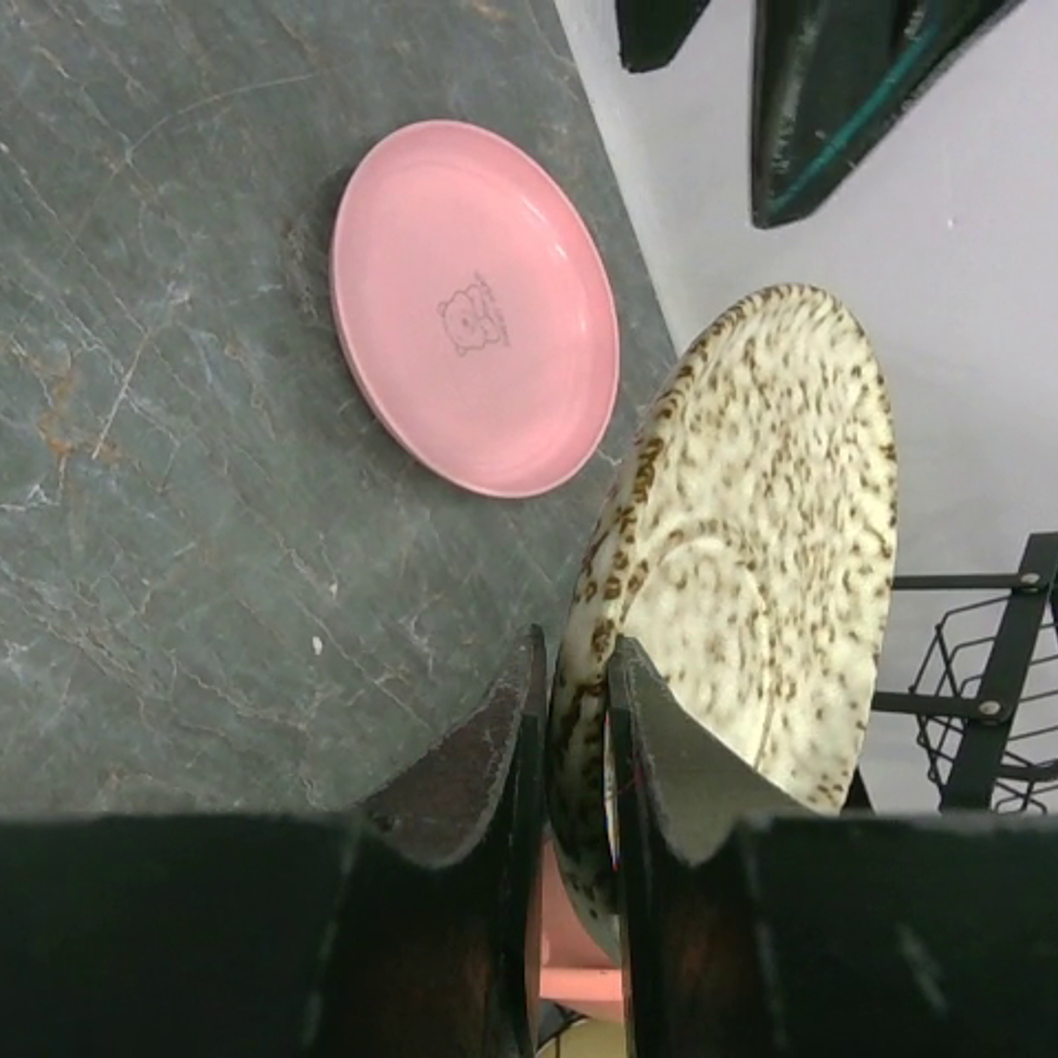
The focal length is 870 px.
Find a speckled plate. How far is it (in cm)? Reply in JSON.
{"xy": [739, 552], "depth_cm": 18.9}
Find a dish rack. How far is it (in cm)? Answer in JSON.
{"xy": [1008, 699], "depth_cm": 35.9}
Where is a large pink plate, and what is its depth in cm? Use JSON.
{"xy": [470, 285], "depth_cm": 47.7}
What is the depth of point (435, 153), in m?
0.45
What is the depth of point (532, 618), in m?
0.50
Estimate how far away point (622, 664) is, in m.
0.12
